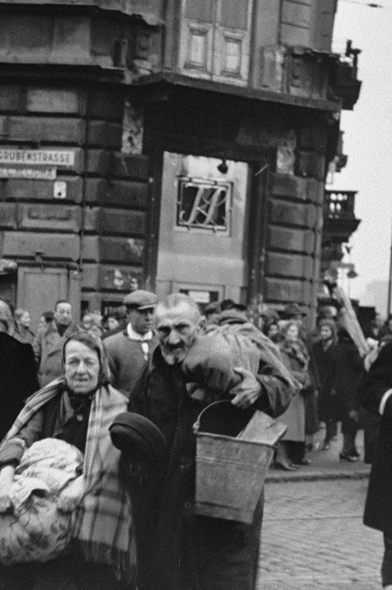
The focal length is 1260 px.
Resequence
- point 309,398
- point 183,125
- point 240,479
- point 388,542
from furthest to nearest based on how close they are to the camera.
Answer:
1. point 183,125
2. point 309,398
3. point 388,542
4. point 240,479

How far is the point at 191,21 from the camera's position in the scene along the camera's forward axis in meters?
19.0

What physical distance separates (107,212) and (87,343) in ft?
41.0

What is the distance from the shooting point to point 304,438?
15891 millimetres

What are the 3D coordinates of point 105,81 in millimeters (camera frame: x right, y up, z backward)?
(-1270, 2993, -17812)

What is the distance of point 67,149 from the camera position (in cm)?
1776

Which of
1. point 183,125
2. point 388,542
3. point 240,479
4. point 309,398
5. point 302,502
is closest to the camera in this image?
point 240,479

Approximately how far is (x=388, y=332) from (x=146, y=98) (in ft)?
20.8

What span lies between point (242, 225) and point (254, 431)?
46.3 feet

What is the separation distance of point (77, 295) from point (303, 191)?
13.8 ft

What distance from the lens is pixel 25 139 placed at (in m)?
17.8

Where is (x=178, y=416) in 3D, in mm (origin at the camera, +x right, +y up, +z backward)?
(-76, -536, -5564)

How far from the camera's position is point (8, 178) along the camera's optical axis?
17.8 meters

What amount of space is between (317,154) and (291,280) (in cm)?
201

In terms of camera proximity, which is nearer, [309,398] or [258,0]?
[309,398]

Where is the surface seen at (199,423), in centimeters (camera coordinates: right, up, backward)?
(2, -56, -550)

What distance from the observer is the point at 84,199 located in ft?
58.5

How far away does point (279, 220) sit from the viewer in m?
19.6

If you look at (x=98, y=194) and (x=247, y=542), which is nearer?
(x=247, y=542)

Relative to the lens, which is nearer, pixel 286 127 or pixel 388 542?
pixel 388 542

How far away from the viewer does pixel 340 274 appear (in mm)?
30354

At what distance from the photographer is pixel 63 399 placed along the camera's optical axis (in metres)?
5.63

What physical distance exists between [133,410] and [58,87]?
1275cm
